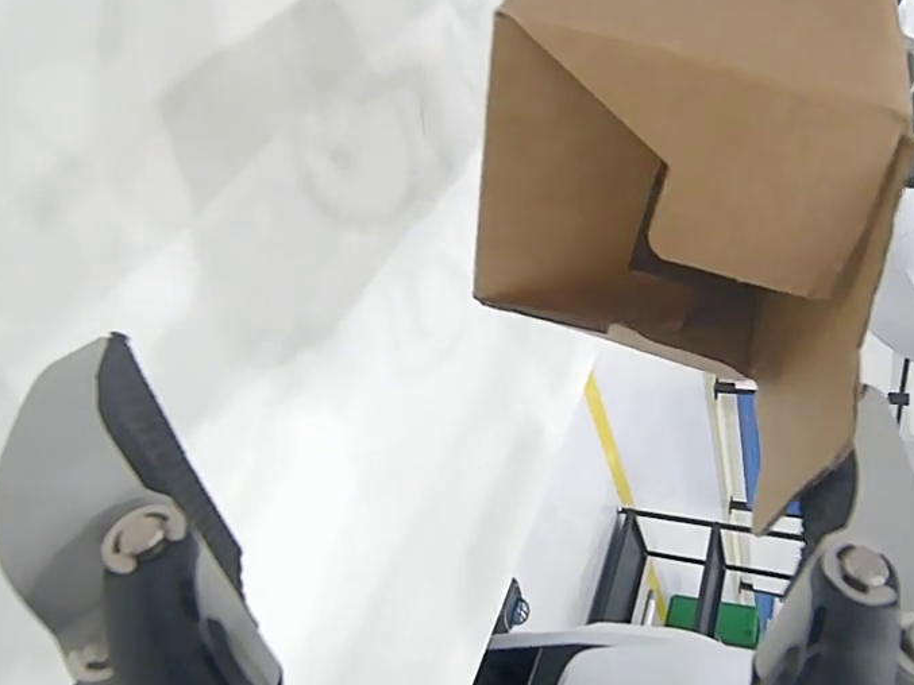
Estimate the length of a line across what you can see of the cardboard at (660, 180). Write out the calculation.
Real span ~ 8.6 cm
Edges: (485, 142), (890, 230)
Span in pixels = sqrt((890 - 485)**2 + (230 - 142)**2) = 414 px
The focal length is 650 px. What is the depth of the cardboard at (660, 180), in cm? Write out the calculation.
Distance from the camera = focal length * real span / span in pixels = 650 * 8.6 / 414 = 13.5 cm
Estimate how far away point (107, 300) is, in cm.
17.8
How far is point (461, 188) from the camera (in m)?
0.353
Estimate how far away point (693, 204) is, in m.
0.133
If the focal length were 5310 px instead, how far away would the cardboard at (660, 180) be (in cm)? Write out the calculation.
Distance from the camera = focal length * real span / span in pixels = 5310 * 8.6 / 414 = 110.3 cm
